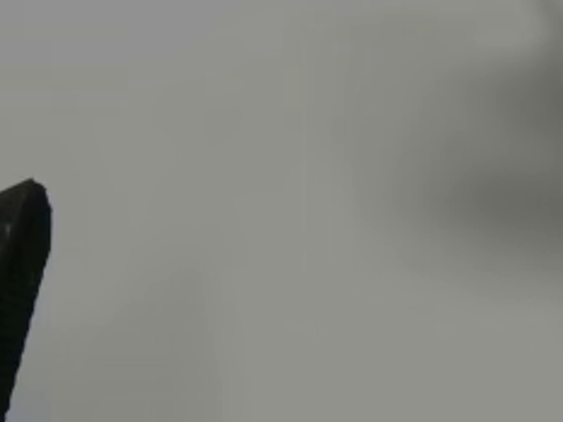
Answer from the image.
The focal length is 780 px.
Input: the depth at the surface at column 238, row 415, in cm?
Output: 26.3 cm or so.
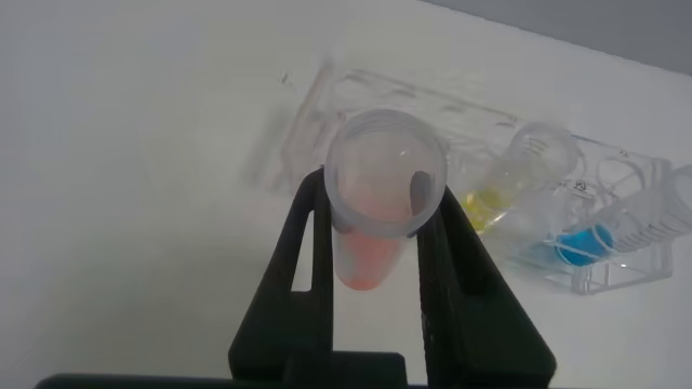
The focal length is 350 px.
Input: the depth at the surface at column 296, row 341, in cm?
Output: 6.9 cm or so.
